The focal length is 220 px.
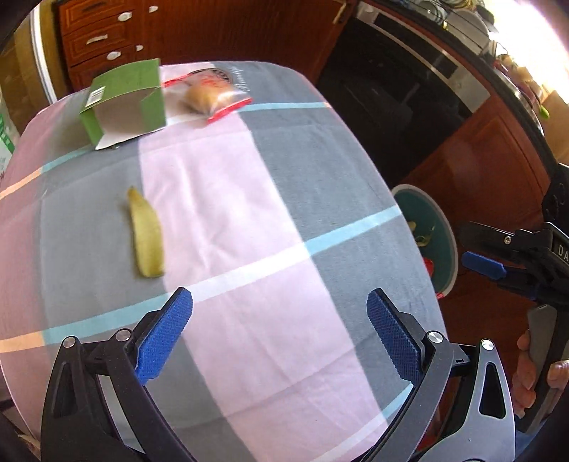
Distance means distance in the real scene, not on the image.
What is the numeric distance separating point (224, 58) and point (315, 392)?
147.1 centimetres

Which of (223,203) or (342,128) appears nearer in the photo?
(223,203)

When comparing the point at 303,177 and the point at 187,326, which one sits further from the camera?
the point at 303,177

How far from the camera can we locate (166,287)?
0.527 feet

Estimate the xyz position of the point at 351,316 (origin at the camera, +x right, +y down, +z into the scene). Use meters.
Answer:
(0.071, 0.083, 0.193)

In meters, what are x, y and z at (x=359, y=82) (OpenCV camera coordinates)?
(0.302, -0.551, 0.643)

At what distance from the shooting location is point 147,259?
6.29 inches

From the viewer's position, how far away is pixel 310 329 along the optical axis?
7.01 inches

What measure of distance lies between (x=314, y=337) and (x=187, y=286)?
11.8 centimetres

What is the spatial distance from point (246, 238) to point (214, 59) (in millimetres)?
1312

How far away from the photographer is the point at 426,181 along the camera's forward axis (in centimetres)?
54.7

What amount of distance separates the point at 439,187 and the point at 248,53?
1.243 m

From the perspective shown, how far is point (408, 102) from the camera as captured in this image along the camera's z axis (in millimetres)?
503

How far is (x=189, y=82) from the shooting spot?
22.0 centimetres

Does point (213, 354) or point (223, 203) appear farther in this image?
point (223, 203)

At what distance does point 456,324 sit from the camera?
0.511 metres

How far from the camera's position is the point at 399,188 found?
37.1 centimetres
